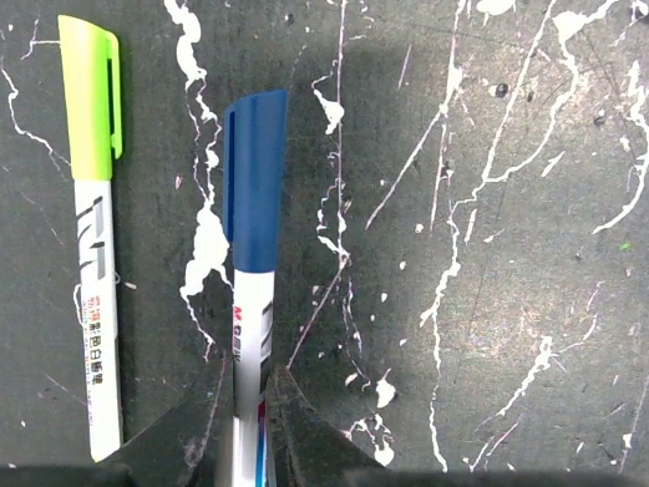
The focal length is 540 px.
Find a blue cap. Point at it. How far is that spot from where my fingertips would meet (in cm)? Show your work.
Where the fingertips would meet: pixel (250, 372), depth ~ 14.9 cm
Blue cap: pixel (254, 117), depth ~ 12.2 cm
Ahead = object depth - fingertip depth = 12.2 - 14.9 = -2.7 cm
Right of the fingertips ~ 0.1 cm
Down from the fingertips ~ -6.1 cm
Total distance = sqrt(ahead**2 + right**2 + down**2) = sqrt((-2.7)**2 + 0.1**2 + (-6.1)**2) = 6.7 cm
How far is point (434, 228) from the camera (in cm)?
14.5
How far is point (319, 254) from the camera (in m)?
0.153
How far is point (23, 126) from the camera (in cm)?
15.9
